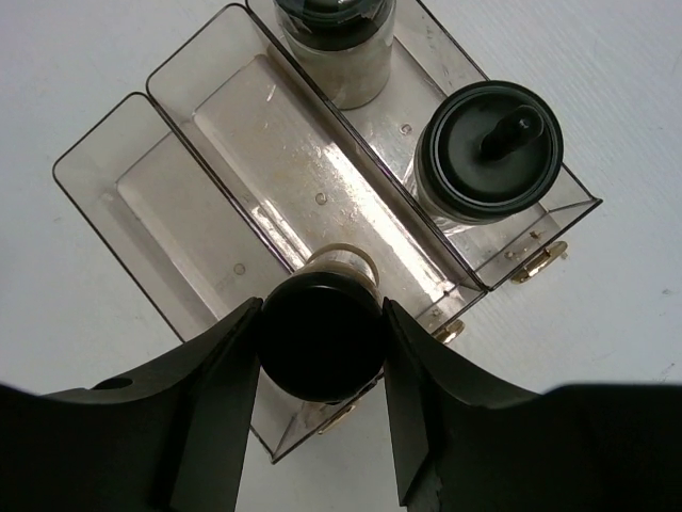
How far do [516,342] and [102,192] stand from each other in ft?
1.07

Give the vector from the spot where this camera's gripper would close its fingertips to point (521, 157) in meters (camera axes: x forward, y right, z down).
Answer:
(0.033, 0.086, -0.063)

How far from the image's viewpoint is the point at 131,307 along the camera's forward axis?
0.32 m

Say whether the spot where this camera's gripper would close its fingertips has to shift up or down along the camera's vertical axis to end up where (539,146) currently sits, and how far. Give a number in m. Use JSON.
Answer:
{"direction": "up", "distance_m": 0.067}

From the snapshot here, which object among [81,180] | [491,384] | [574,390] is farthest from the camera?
[81,180]

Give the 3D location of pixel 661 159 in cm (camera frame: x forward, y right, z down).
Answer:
(28.5, 22.1, -7.1)

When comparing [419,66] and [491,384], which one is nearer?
[491,384]

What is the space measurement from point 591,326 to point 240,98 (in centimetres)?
30.0

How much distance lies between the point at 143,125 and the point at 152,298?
13.1cm

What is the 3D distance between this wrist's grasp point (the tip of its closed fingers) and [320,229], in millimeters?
159

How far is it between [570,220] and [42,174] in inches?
14.71

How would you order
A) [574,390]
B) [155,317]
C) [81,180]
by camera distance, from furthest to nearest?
[155,317], [81,180], [574,390]

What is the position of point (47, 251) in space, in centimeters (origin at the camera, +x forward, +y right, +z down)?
(32.0, -22.8, -0.9)

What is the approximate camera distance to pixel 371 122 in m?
0.30

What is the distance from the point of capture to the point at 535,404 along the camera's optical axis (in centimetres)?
4.0

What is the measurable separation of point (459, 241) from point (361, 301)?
191 millimetres

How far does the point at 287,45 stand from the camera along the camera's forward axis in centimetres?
27.8

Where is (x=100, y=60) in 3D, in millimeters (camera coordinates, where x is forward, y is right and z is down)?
(315, -184, -154)

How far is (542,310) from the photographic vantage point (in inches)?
11.50

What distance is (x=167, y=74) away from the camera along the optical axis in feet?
0.84

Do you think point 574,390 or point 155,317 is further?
point 155,317

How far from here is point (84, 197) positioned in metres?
0.31

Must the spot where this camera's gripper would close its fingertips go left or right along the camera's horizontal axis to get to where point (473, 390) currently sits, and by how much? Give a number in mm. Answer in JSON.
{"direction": "right", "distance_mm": 29}

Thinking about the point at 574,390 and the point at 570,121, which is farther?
the point at 570,121

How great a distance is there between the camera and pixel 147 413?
0.06 metres

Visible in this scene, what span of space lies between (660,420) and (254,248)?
29.0 centimetres

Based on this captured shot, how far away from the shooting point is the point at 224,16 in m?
0.25
